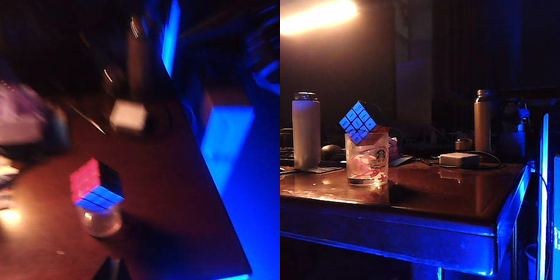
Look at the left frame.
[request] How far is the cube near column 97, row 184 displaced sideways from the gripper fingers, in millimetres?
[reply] left 62 mm
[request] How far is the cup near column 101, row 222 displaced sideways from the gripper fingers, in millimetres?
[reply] left 65 mm
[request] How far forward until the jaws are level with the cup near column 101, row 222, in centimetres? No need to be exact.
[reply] 31 cm
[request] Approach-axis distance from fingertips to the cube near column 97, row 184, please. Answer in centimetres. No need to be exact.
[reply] 29 cm
